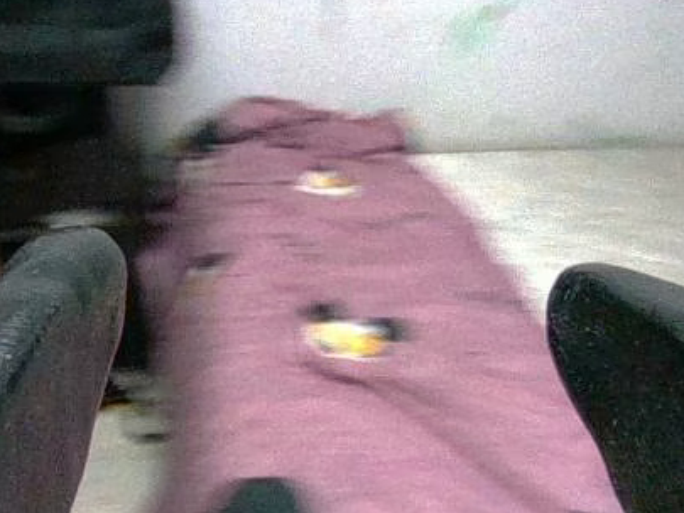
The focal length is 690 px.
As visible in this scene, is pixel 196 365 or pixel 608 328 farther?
pixel 196 365

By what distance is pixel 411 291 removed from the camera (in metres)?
0.893

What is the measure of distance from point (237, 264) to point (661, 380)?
0.885m

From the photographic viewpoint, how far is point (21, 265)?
8.2 cm

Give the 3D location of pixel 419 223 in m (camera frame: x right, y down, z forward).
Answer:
(0.119, -0.053, 1.073)

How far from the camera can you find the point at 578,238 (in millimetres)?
1121

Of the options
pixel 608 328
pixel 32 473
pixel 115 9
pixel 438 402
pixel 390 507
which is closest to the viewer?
pixel 32 473

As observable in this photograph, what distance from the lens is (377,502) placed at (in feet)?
1.892

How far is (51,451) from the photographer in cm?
7.4

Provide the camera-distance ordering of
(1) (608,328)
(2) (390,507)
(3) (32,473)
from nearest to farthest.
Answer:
(3) (32,473)
(1) (608,328)
(2) (390,507)

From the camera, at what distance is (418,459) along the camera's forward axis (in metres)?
0.626

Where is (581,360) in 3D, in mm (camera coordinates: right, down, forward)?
(33, 14, 97)

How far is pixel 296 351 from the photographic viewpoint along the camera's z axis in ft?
2.545

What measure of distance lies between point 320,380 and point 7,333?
67.3cm

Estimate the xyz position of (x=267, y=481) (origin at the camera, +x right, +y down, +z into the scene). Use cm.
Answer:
(-6.6, 19.5, 60.1)

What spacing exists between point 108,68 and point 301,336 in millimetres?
481

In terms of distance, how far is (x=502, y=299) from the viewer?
888 mm

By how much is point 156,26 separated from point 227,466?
655 millimetres

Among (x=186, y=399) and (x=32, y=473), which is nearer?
(x=32, y=473)

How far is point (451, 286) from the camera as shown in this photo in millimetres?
906

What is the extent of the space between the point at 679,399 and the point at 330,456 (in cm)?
57.7

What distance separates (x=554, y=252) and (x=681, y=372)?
1037 millimetres

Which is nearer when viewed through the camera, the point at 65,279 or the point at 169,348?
the point at 65,279
